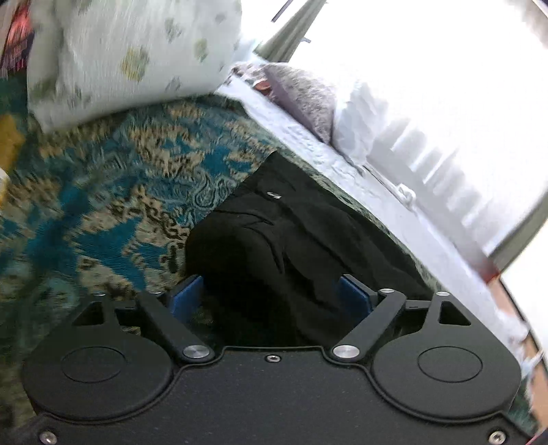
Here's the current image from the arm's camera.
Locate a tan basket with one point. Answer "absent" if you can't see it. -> absent
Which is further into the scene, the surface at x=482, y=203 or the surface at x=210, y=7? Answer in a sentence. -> Of the surface at x=482, y=203 and the surface at x=210, y=7, the more distant from the viewpoint is the surface at x=482, y=203.
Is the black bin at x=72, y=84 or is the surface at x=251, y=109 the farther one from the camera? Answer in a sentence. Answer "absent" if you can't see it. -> absent
